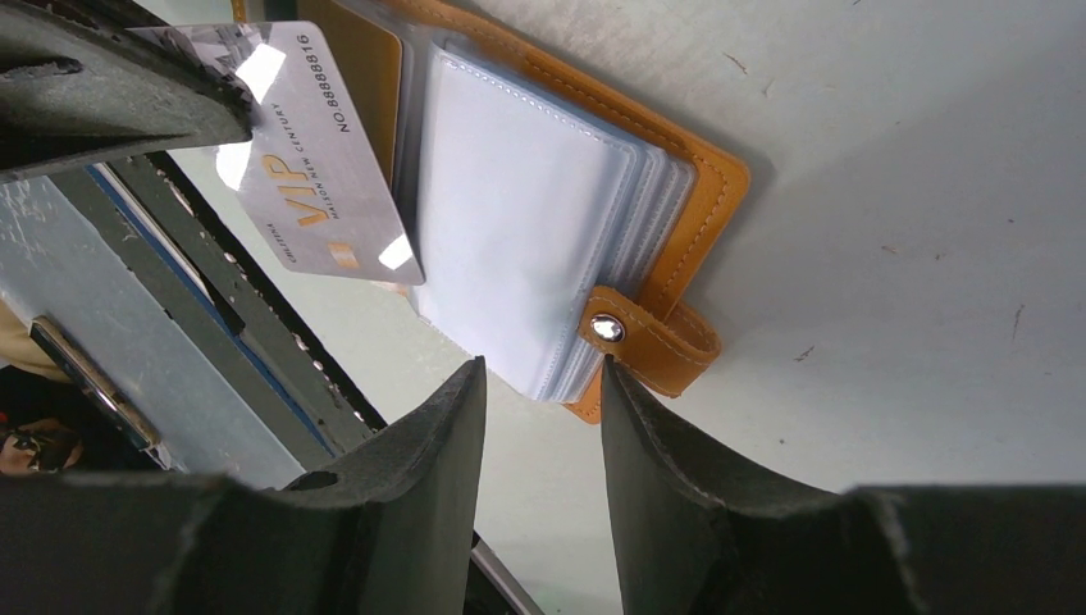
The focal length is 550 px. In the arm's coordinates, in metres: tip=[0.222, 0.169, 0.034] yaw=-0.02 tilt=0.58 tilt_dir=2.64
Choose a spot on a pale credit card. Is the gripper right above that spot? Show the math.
Pale credit card: pixel (304, 176)
Spot straight below the gripper: (559, 349)
Gap right in the picture ≈ -0.074 m
Gap up in the picture ≈ 0.042 m
Picture right, in the arm's axes = (cos(yaw), sin(yaw)) = (cos(-0.02), sin(-0.02)) = (1.000, -0.020)
Picture up, in the arm's axes = (-sin(yaw), cos(yaw)) = (0.020, 1.000)
Move = gap right × picture right + gap up × picture up = -0.074 × (1.000, -0.020) + 0.042 × (0.020, 1.000) = (-0.073, 0.043) m
New position = tip + move = (0.222, 0.169) + (-0.073, 0.043) = (0.149, 0.212) m
Distance to move = √((-0.073)² + 0.043²) = 0.085 m
Lined up (within 0.02 m)? 0.085 ≥ 0.02, so no
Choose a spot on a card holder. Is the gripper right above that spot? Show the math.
Card holder: pixel (665, 346)
Spot straight below the gripper: (559, 349)
Gap right in the picture ≈ 0.029 m
Gap up in the picture ≈ 0.014 m
Picture right, in the arm's axes = (cos(yaw), sin(yaw)) = (cos(-0.02), sin(-0.02)) = (1.000, -0.020)
Picture up, in the arm's axes = (-sin(yaw), cos(yaw)) = (0.020, 1.000)
Move = gap right × picture right + gap up × picture up = 0.029 × (1.000, -0.020) + 0.014 × (0.020, 1.000) = (0.029, 0.013) m
New position = tip + move = (0.222, 0.169) + (0.029, 0.013) = (0.251, 0.182) m
Distance to move = √(0.029² + 0.013²) = 0.032 m
Lined up (within 0.02 m)? 0.032 ≥ 0.02, so no
